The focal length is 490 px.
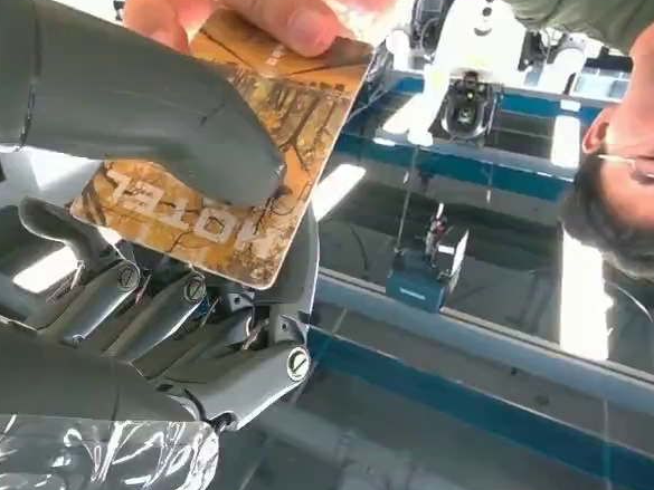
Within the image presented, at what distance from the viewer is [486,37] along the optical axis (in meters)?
1.940

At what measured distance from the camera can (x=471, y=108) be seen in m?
2.170

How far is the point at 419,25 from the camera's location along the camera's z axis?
2141 mm

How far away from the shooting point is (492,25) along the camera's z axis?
6.274 feet

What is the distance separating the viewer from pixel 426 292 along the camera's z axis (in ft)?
8.848
